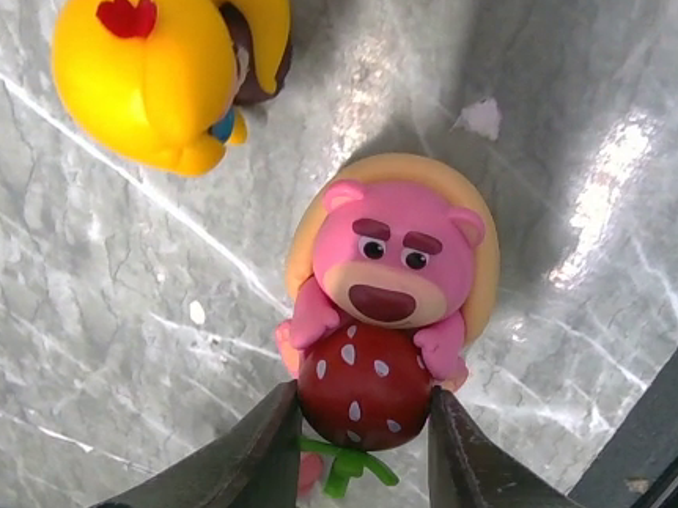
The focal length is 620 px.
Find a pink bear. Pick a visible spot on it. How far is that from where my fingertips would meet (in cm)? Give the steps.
Where the fingertips would meet: at (368, 399), depth ≈ 14.9 cm
Pink bear: at (392, 260), depth ≈ 13.0 cm
Forward = object depth − fingertip depth = 13.0 − 14.9 = -1.9 cm
Right of the fingertips ≈ 0.6 cm
Down from the fingertips ≈ -3.2 cm
Straight-line distance = √(forward² + right² + down²) = √((-1.9)² + 0.6² + (-3.2)²) = 3.8 cm
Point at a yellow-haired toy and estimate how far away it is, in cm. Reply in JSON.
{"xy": [169, 43], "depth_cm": 9.8}
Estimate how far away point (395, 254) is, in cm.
13.0
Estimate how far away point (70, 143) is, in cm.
17.2
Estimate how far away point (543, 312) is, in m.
0.170
